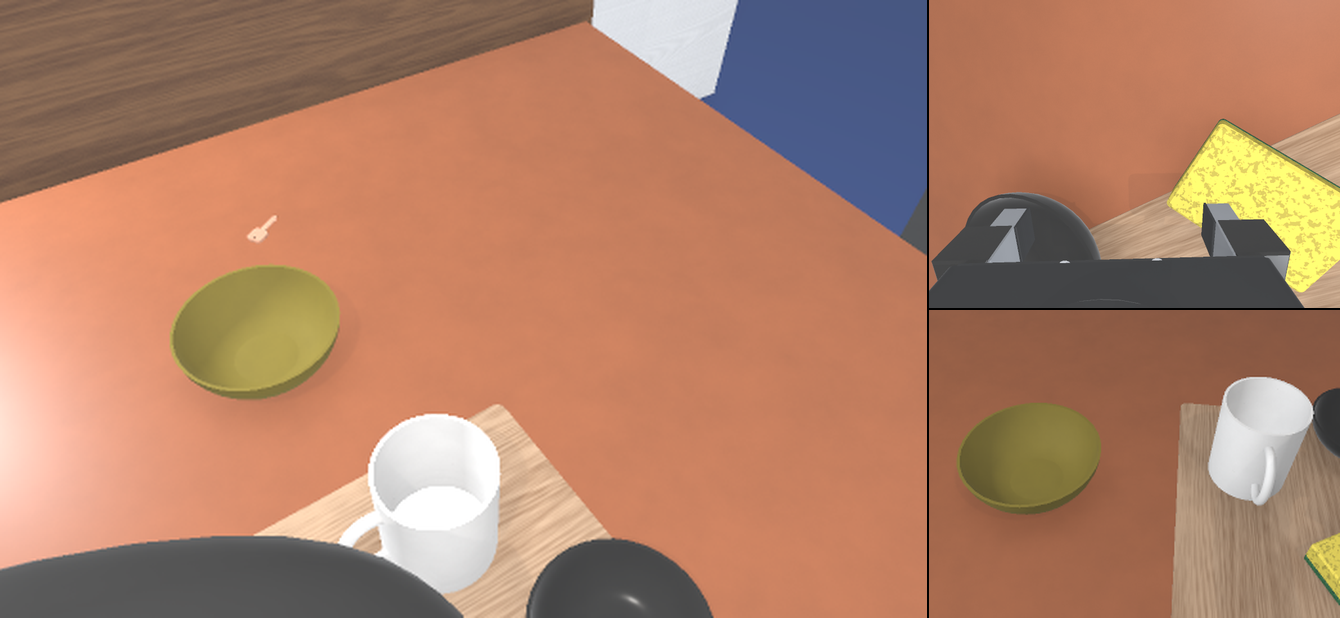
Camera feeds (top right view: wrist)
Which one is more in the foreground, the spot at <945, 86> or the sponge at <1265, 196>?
the sponge at <1265, 196>
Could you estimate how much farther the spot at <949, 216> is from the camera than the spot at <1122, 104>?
0.09 m
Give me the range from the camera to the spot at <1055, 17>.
0.20 m
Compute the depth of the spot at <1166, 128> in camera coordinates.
0.20 m
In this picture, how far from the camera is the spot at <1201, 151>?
0.17 m
